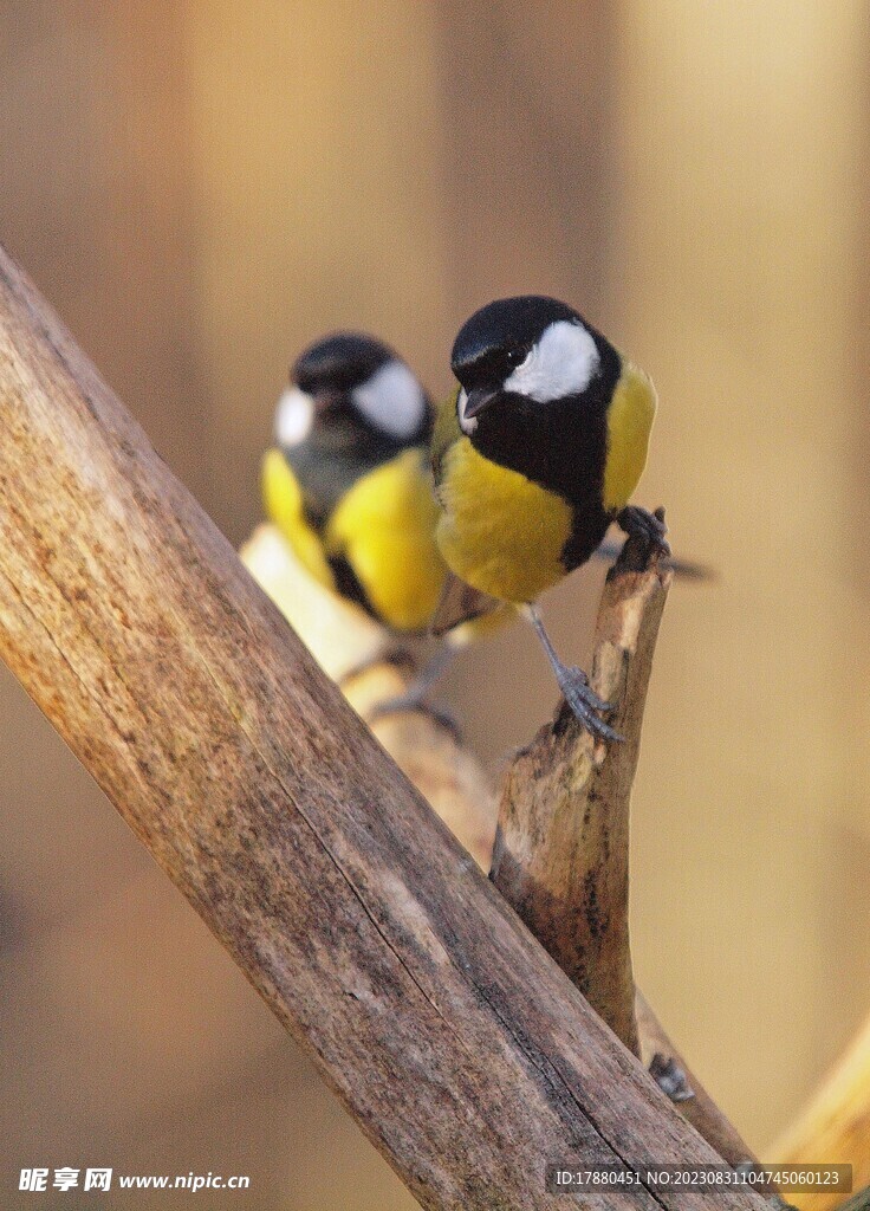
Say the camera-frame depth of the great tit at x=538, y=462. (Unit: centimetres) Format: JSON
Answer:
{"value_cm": 31.0}
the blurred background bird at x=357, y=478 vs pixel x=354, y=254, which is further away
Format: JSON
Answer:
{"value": "pixel x=354, y=254"}
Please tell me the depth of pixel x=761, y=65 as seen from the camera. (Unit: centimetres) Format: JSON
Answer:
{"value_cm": 51.9}
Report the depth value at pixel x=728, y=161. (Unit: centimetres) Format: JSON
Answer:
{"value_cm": 53.2}
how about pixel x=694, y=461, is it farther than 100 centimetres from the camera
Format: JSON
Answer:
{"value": false}
